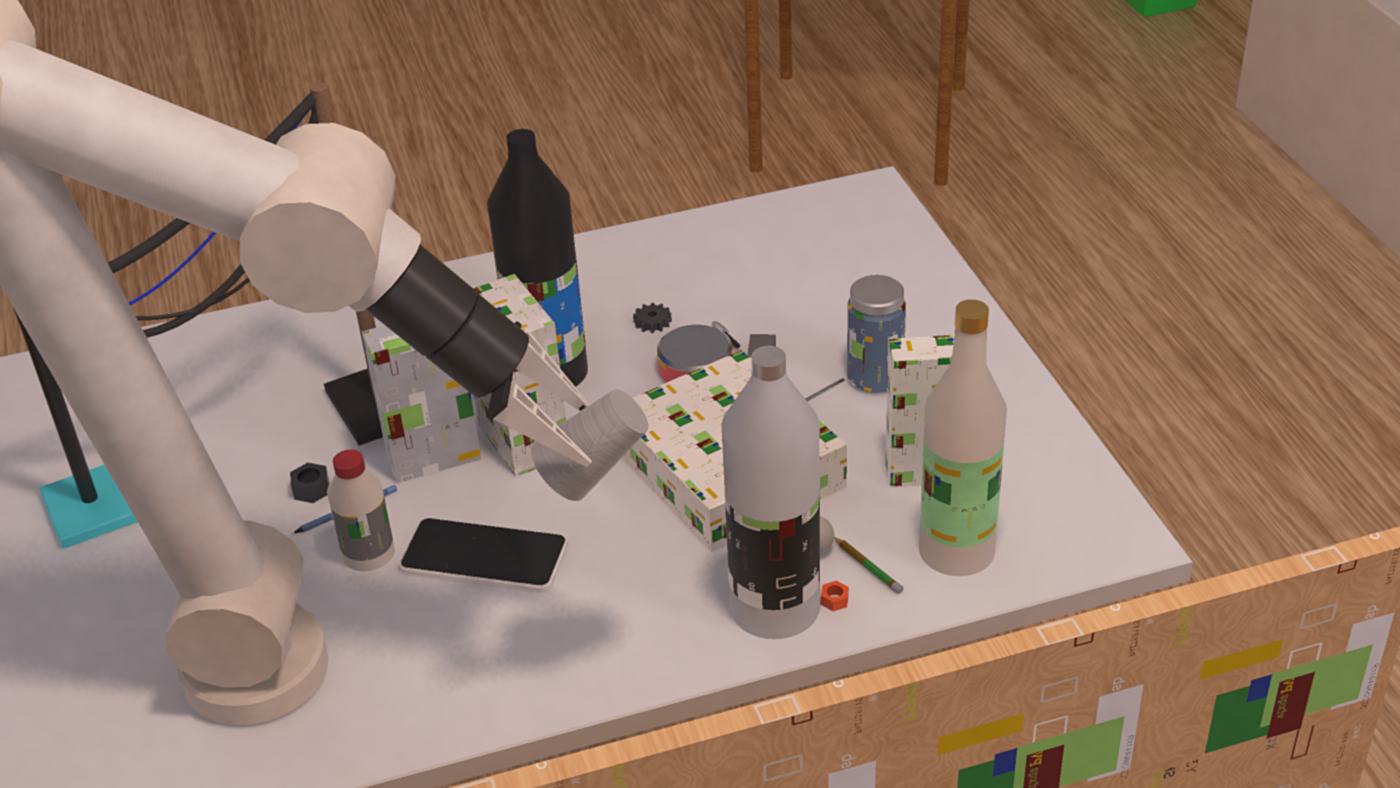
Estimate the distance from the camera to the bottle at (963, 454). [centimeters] roughly 170 cm
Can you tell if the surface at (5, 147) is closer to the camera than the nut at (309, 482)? yes
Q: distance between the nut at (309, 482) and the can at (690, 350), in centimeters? roughly 44 cm
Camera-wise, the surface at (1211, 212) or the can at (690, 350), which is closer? the can at (690, 350)
